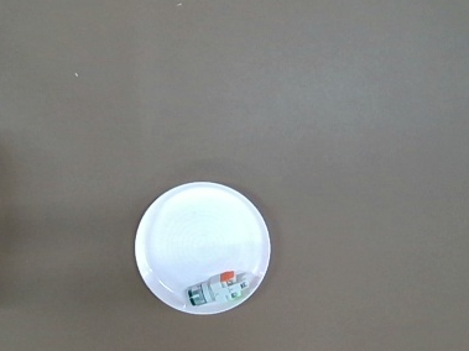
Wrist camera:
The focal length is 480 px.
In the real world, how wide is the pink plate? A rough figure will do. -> Roughly 185 mm.
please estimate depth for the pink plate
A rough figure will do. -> Roughly 666 mm.
